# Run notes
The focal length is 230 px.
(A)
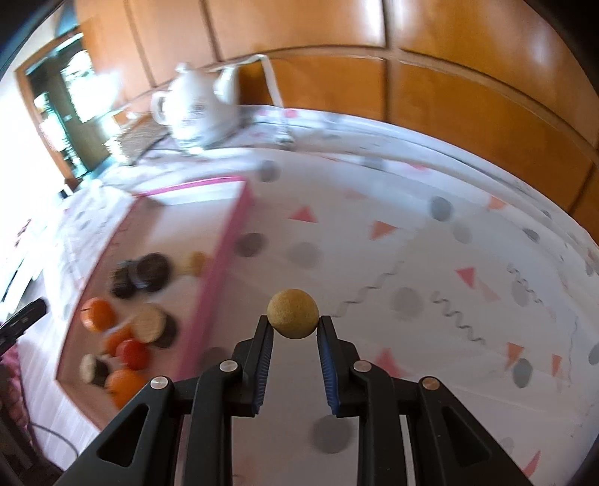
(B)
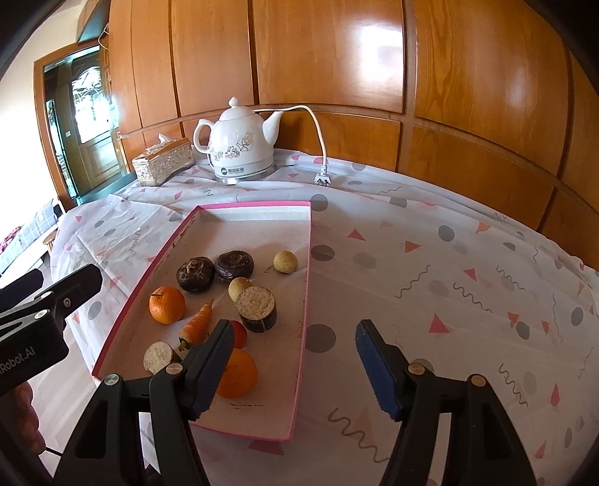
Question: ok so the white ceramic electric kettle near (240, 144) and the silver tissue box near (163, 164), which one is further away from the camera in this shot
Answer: The silver tissue box is the farther one.

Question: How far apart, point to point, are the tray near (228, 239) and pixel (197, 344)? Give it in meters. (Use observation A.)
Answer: It's about 0.100 m.

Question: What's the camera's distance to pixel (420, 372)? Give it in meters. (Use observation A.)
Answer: Its depth is about 0.141 m.

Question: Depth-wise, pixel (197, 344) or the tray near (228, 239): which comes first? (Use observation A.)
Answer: Pixel (197, 344) is nearer the lens.

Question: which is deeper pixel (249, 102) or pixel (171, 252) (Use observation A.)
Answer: The farther one is pixel (249, 102).

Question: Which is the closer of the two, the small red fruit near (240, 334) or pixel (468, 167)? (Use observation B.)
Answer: It's the small red fruit near (240, 334).

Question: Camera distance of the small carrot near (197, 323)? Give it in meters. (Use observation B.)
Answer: 0.191 m.

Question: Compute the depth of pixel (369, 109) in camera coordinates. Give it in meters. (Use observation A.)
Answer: Approximately 0.312 m.

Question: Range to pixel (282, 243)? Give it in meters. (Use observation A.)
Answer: Estimated at 0.225 m.

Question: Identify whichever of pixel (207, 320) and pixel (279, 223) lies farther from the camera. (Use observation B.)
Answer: Pixel (279, 223).

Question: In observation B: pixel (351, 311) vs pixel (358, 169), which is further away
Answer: My answer is pixel (358, 169).

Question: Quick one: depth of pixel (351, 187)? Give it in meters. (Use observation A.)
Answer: Maybe 0.257 m.

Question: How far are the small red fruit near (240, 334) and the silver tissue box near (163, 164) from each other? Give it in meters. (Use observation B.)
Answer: Approximately 0.588 m.

